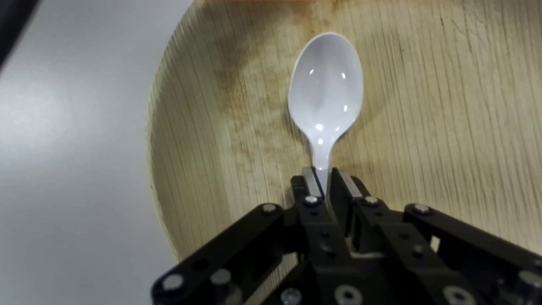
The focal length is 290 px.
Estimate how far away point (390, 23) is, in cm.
14.5
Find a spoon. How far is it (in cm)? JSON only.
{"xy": [326, 83], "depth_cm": 16.1}
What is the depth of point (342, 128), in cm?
16.5
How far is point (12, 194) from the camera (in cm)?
24.0
